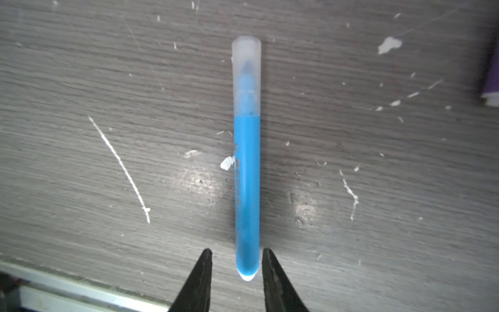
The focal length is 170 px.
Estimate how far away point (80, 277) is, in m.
0.146
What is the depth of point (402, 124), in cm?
9.6
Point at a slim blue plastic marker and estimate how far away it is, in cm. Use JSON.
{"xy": [247, 46], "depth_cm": 9.0}
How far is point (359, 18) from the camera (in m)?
0.088
